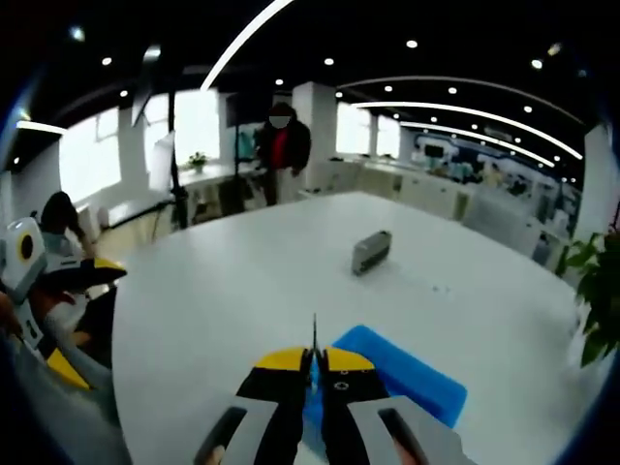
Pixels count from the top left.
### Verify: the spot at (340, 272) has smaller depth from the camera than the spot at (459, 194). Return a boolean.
True

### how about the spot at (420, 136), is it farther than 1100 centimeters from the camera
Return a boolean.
False

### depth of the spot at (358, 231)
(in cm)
Somewhere near 63.4 centimeters.

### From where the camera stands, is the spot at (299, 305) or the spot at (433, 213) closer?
The spot at (299, 305) is in front.

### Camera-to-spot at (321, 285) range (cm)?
Depth: 39.8 centimeters.

